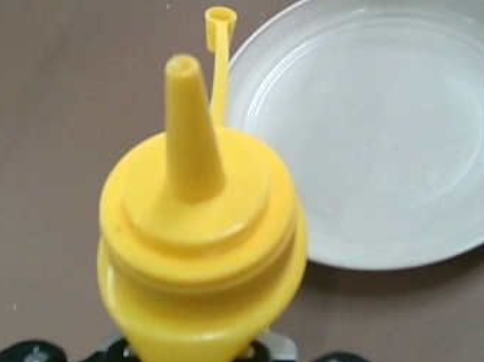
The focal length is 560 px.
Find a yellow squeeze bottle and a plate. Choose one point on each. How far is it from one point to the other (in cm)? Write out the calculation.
Yellow squeeze bottle: at (200, 257), depth ≈ 9.8 cm
Plate: at (410, 100), depth ≈ 33.4 cm
Difference in the image plane ≈ 10.8 cm
Depth difference = 33.4 - 9.8 = 23.6 cm
Straight-line distance = √(difference in the image plane² + depth difference²) = √(10.8² + 23.6²) = 26.0 cm
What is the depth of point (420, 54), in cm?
35.0
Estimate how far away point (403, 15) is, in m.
0.364
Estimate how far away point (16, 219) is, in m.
0.374
